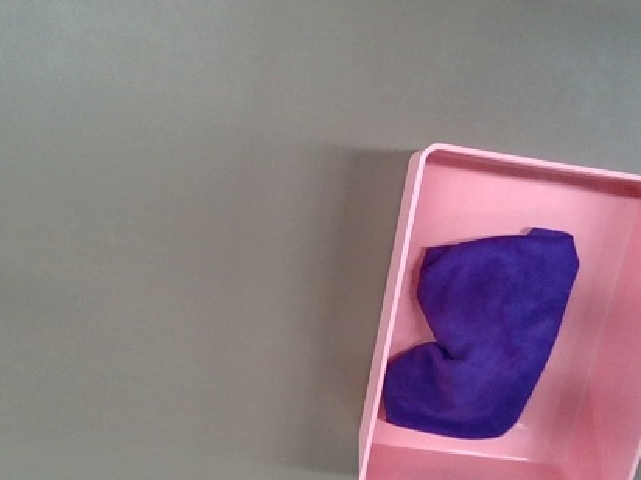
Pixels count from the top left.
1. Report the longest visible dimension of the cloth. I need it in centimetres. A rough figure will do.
around 21 cm
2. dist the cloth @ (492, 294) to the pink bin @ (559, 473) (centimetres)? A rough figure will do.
around 22 cm
